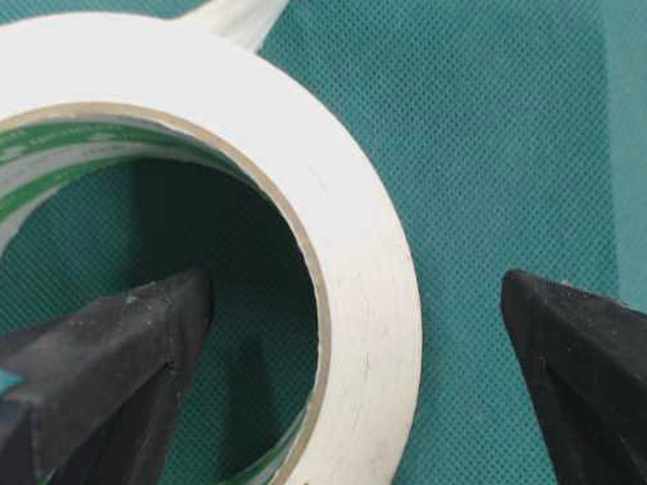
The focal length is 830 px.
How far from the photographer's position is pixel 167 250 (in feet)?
0.572

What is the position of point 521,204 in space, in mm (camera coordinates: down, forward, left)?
(-8, 178, -43)

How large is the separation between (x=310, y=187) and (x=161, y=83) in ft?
0.096

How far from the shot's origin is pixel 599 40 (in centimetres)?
17.9

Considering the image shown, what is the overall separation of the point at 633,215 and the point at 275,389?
0.277 feet

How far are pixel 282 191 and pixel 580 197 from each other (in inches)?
3.03

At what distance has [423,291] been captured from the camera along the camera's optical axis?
17.6cm

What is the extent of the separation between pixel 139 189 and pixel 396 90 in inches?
2.33

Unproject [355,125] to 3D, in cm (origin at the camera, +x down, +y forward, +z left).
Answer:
(-2.5, 17.8, -0.7)

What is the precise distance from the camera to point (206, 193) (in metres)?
0.175

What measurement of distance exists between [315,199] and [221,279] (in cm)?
4.9

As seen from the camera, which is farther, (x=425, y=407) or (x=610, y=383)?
(x=425, y=407)

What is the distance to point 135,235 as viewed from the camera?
0.572 ft

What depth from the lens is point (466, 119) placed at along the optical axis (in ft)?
0.588

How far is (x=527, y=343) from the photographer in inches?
5.58

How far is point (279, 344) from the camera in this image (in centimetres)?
17.2

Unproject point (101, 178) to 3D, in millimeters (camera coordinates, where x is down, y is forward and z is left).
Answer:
(-14, 175, 47)

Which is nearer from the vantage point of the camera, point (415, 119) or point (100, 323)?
point (100, 323)

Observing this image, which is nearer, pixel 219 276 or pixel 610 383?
pixel 610 383

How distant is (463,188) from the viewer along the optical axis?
0.584ft

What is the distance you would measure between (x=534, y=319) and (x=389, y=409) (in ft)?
0.094
